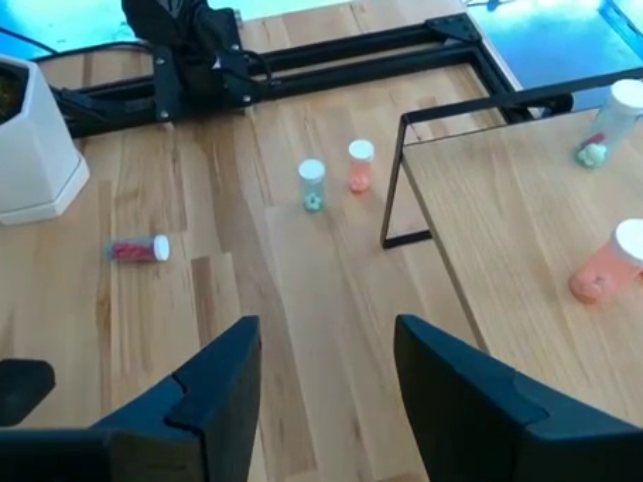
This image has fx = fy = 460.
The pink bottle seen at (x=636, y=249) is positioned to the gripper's right.
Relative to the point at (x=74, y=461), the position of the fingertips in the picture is higher.
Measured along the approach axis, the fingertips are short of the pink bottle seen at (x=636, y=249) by 13.0 cm.
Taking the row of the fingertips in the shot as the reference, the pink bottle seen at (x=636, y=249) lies above it.
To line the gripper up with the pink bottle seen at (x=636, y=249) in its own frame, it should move 17.2 cm right and 2.6 cm down.
